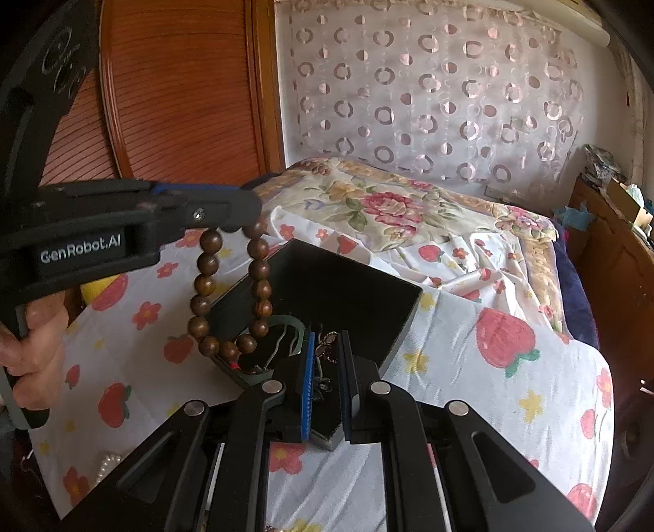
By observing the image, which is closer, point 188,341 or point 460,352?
point 460,352

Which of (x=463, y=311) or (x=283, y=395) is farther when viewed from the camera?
(x=463, y=311)

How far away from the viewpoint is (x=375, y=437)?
0.220 ft

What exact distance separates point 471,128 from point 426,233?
1.236 meters

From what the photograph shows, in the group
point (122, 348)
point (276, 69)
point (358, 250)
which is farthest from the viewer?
point (276, 69)

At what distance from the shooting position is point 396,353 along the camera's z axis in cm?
19.0

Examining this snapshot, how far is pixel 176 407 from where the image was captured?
0.167 metres

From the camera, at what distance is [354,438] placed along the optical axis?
6.7cm

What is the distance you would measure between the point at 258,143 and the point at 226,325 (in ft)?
3.891

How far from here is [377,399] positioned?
7.4 centimetres

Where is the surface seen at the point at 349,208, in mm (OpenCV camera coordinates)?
(90, -257, 938)

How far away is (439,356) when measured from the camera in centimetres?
19.7

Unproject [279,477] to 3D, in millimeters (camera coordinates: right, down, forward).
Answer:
(-32, 140, 131)

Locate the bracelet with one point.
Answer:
(229,295)

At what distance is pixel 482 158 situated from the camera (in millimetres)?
1434

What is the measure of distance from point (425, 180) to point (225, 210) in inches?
78.44

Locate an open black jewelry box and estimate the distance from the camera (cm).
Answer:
(327,295), 23.0 cm

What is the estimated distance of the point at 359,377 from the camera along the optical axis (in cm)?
8.8

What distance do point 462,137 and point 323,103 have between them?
3.653 feet
